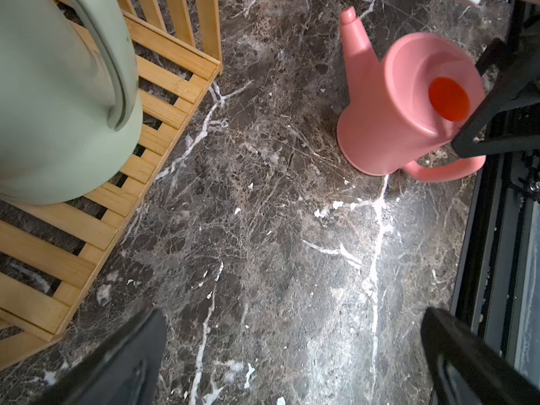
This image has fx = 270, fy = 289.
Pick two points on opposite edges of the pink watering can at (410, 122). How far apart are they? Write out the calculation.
Actual span ≈ 14.3 cm
Edge pixels: (409, 173), (413, 33)
Span in pixels = √((413 - 409)² + (173 - 33)²) = 140 px
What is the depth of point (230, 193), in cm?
29.0
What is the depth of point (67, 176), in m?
0.214
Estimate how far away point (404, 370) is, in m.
0.274
